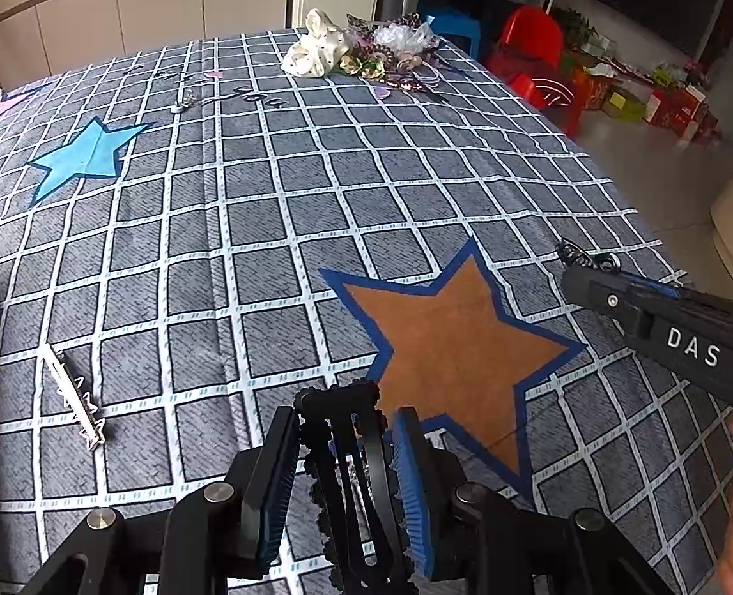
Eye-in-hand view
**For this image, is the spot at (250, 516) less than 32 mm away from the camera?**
no

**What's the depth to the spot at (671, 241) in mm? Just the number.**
1348

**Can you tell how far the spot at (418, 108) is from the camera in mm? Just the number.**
362

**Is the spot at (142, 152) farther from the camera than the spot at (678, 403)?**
yes

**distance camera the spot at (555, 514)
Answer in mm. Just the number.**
156

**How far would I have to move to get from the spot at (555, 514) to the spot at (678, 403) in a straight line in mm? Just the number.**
139

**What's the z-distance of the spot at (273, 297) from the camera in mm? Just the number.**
206

